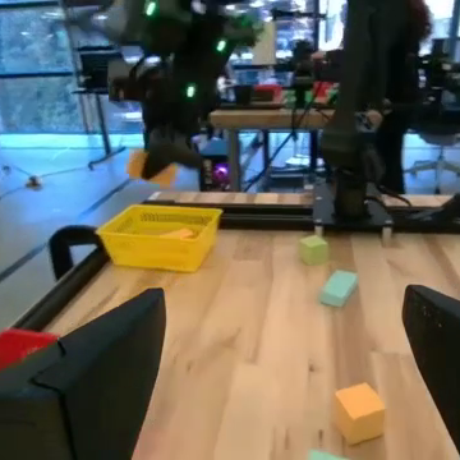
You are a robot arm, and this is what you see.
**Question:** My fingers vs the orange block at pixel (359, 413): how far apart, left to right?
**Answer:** 76mm to the right

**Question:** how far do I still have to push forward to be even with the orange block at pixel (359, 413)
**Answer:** 151mm

